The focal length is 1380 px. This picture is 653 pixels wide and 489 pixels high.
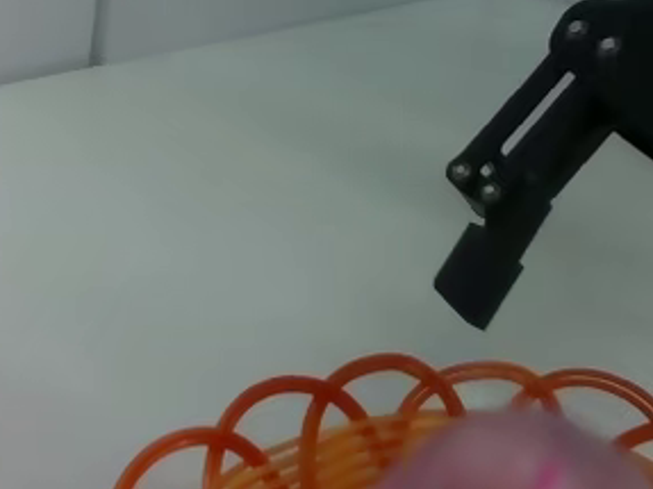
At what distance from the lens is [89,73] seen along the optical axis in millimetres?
613

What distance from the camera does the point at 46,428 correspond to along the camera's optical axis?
13.71 inches

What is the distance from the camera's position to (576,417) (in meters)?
0.393

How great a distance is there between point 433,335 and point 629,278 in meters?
0.100

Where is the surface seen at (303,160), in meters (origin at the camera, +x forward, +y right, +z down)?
(0.556, -0.009, -0.034)

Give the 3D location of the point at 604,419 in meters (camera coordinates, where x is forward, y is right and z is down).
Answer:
(0.394, 0.078, 0.049)

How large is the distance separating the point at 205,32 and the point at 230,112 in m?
0.094

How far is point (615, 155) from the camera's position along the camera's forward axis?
24.52 inches

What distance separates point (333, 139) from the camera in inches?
22.90

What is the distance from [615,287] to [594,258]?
23 mm

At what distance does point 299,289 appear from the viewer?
445 mm

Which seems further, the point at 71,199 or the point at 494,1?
the point at 494,1

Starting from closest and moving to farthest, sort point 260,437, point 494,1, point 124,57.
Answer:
point 260,437 < point 124,57 < point 494,1

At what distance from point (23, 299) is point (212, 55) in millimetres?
283

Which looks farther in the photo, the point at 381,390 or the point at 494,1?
the point at 494,1

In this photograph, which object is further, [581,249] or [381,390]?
[581,249]

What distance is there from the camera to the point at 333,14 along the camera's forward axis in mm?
758

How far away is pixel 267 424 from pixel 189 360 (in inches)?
1.42

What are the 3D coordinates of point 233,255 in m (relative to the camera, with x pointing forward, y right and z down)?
(0.461, -0.031, 0.004)

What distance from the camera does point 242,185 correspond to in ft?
1.703

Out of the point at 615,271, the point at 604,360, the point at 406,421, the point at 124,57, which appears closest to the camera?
the point at 406,421

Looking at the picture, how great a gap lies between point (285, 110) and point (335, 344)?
8.47 inches

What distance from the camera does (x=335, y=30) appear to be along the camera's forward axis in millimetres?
745
